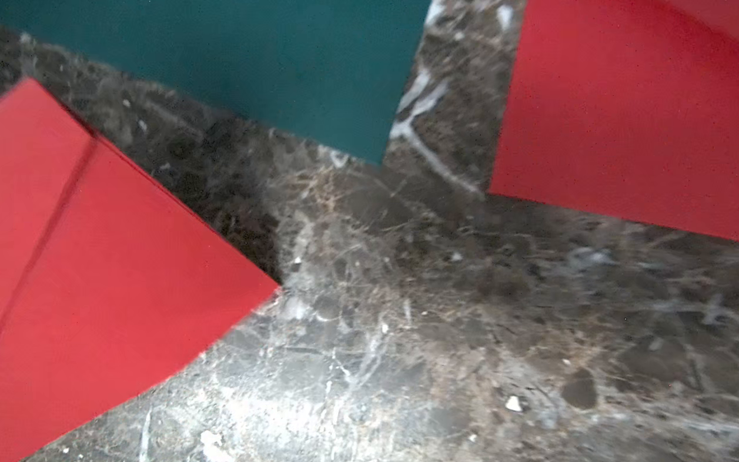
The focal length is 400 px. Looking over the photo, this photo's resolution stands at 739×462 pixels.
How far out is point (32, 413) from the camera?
0.534ft

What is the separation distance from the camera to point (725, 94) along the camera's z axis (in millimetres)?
164

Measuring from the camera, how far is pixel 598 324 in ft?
0.55

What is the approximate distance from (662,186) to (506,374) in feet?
0.33

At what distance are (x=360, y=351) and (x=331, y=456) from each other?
51 mm

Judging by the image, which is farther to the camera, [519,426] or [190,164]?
[190,164]

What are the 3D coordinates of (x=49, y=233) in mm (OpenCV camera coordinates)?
(-96, 2, 123)

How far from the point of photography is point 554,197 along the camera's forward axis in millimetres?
171

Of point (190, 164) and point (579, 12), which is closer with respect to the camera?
point (579, 12)

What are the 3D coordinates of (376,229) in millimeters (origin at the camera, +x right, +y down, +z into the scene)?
(3, 0, 182)

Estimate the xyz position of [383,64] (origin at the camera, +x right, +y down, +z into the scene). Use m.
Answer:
(0.006, -0.067, 0.181)

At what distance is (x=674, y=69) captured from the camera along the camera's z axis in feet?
0.55

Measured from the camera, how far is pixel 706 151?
0.16 meters

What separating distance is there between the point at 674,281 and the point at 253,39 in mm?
211

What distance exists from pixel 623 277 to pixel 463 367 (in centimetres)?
7.9

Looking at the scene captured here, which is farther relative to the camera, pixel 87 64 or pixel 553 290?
pixel 87 64

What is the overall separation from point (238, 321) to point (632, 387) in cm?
18.3

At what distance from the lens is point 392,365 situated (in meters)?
0.18

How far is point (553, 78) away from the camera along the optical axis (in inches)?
6.77

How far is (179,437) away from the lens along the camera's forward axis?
0.19 meters

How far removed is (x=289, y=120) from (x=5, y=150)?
101mm
